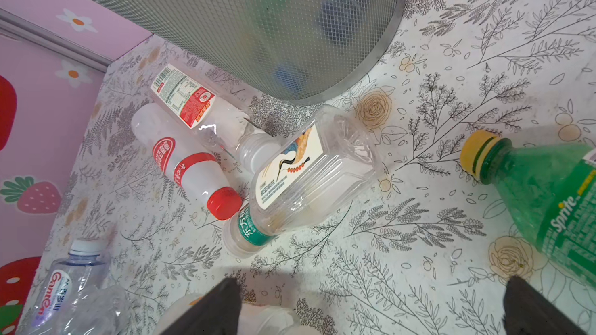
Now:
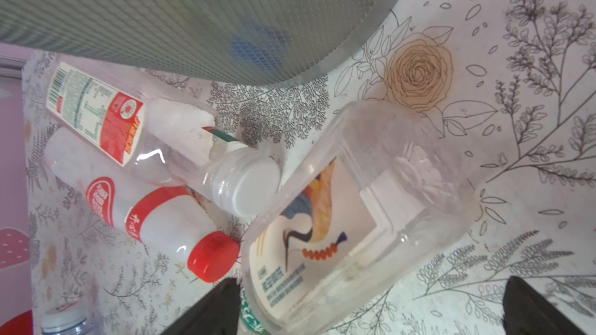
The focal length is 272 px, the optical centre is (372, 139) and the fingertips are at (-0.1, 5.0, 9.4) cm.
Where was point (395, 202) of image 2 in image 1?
[336, 147]
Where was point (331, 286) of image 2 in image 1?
[297, 185]
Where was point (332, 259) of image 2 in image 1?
[301, 170]
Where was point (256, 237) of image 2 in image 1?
[264, 167]
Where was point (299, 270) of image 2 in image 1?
[283, 179]
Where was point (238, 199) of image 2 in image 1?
[254, 160]
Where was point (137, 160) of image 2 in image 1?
[200, 127]
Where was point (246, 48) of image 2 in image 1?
[284, 74]
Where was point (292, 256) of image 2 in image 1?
[281, 173]
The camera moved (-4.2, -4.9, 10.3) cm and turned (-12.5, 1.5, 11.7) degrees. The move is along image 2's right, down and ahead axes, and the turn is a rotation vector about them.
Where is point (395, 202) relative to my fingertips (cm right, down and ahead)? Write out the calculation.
Match in image 1: (336, 147)
Lens distortion: small
Corrected for the turn = (336, 147) rotated by (12.5, -1.5, -11.7) degrees = (324, 95)
Parallax in y = 95 - 202 = -107 px
Pixels from centre = 95 - 139 = -44 px
Depth = (focal length * move down - pixels from centre * move ahead) / parallax = (272 * (-4.9) - (-44) * 10.3) / (-107) = (-1332.8 - (-453.2)) / (-107) = -879.6 / (-107) = 8.2 cm
Right of the camera = (x - centre x) * depth / focal length = (395 - 372) * 8.2 / 272 = 0.7 cm
Down from the camera = (y - centre y) * depth / focal length = (202 - 139) * 8.2 / 272 = 1.9 cm
From the fingertips = (right, down, depth) - fingertips = (0.7, 1.9, 8.2) - (-0.1, 5.0, 9.4) = (0.8, -3.1, -1.2) cm
Between the fingers? no
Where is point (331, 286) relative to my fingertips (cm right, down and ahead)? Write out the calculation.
Match in image 1: (297, 185)
Lens distortion: small
Corrected for the turn = (297, 185) rotated by (12.5, -1.5, -11.7) degrees = (296, 141)
Parallax in y = 141 - 286 = -145 px
Pixels from centre = 141 - 139 = 2 px
Depth = (focal length * move down - pixels from centre * move ahead) / parallax = (272 * (-4.9) - 2 * 10.3) / (-145) = (-1332.8 - 20.6) / (-145) = -1353.4 / (-145) = 9.3 cm
Right of the camera: about -1.4 cm
Down from the camera: about 4.7 cm
From the fingertips = (right, down, depth) - fingertips = (-1.4, 4.7, 9.3) - (-0.1, 5.0, 9.4) = (-1.3, -0.3, -0.1) cm
Between the fingers? yes
